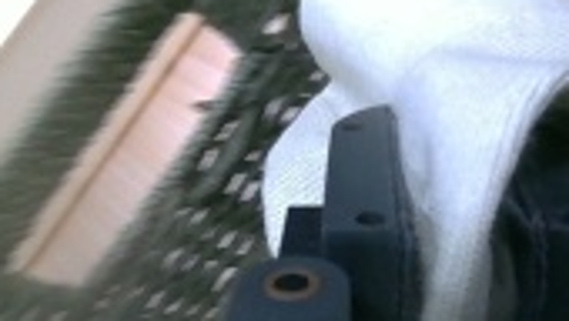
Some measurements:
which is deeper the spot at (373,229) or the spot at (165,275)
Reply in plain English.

It's the spot at (165,275).

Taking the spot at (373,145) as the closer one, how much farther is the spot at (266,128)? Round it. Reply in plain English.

Something like 13 cm.

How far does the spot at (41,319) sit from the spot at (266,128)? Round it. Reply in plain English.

approx 8 cm

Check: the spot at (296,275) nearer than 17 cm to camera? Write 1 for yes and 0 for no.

1

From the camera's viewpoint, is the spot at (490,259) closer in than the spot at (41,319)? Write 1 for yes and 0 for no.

1

